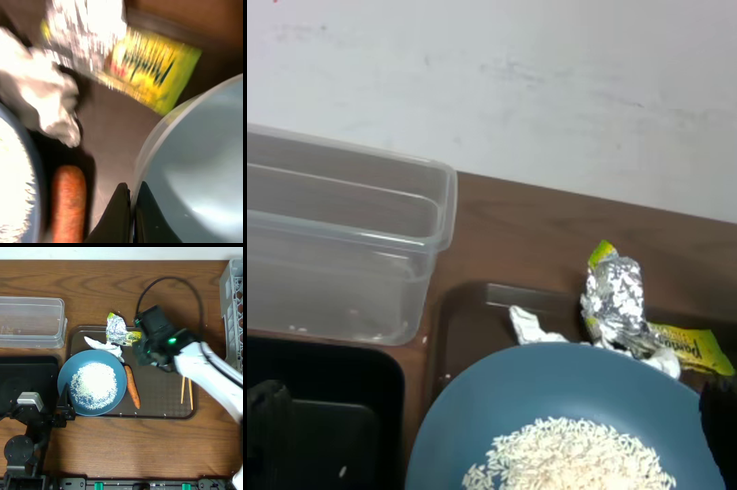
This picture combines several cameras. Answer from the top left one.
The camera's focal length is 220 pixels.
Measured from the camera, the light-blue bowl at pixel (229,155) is 12.7 cm away.
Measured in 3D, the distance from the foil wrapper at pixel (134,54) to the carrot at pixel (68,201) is 13.1 cm.
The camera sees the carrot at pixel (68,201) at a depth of 17.3 cm.
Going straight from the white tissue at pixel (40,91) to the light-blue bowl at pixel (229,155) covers 14.5 cm.
